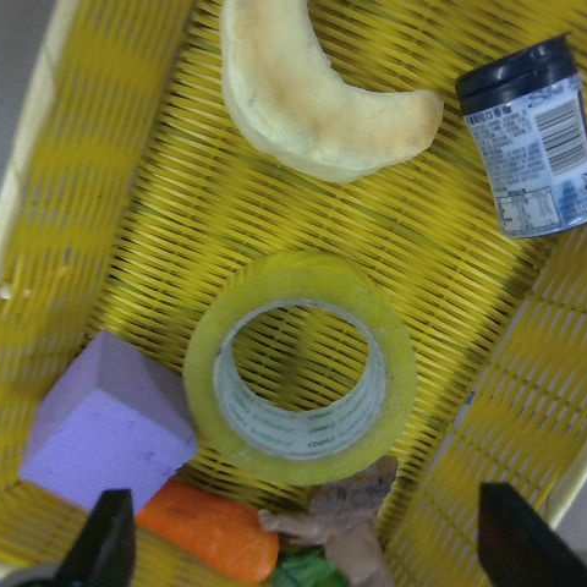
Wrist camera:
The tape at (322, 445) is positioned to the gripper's right.
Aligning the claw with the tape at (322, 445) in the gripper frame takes 0.7 inches right and 1.3 inches down.
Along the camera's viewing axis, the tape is 11.6 inches out.
